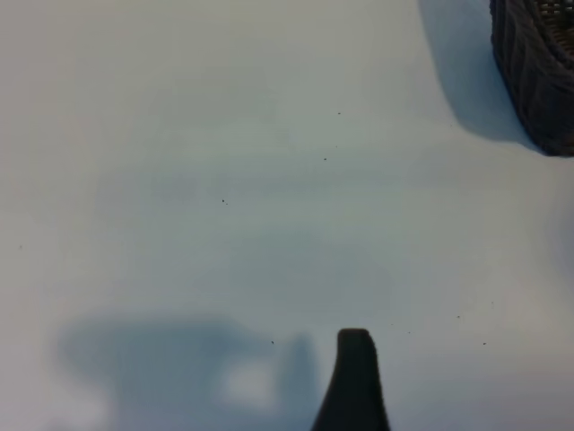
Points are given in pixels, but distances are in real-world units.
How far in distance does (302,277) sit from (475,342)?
11.7 centimetres

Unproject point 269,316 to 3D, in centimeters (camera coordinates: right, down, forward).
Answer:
(-1.5, 7.3, 30.2)

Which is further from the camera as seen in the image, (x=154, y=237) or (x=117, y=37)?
(x=117, y=37)

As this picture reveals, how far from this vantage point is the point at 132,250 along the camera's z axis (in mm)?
325

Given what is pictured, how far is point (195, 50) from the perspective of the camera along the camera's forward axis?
0.422 metres

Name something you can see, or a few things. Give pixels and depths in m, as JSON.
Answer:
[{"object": "basket", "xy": [539, 63], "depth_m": 0.311}]

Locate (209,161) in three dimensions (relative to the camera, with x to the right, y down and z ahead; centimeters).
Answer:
(-6.5, -3.3, 36.2)

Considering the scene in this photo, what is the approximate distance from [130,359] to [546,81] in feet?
1.061

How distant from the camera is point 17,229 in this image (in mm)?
333

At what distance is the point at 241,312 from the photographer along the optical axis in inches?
11.95

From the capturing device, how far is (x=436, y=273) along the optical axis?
1.038ft

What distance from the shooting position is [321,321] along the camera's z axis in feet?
0.984

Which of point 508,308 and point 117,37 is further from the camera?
point 117,37

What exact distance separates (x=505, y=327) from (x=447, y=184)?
0.358 ft

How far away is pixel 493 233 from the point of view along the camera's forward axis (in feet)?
1.086

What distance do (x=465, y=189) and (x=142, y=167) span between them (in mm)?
247

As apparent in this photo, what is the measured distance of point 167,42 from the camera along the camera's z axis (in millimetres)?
427
